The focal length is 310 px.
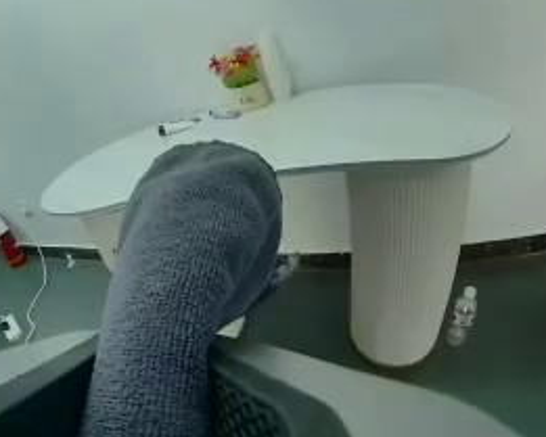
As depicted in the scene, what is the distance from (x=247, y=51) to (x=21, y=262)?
2.10m

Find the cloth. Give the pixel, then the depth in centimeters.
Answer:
[174, 366], 7.6 centimeters

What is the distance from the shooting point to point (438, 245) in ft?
2.39

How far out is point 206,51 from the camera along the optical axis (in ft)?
3.12

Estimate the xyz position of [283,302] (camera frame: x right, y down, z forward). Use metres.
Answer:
(0.050, 0.335, 1.319)

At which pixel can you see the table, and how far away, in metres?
(352, 132), 0.672 metres

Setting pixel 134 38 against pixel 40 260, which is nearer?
pixel 134 38

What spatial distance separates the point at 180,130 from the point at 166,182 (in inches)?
35.84

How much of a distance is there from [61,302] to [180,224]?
1800 mm

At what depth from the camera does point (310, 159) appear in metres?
0.61

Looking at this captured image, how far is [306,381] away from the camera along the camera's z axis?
3.19 inches

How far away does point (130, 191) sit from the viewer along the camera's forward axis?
2.149 ft

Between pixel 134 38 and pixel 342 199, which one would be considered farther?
pixel 342 199

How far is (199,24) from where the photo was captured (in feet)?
2.94

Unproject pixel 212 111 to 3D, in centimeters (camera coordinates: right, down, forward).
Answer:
(-18.0, -34.2, 97.4)

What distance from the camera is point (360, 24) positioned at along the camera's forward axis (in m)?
0.87

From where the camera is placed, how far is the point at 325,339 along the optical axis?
3.819ft

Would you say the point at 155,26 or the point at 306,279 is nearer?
the point at 155,26
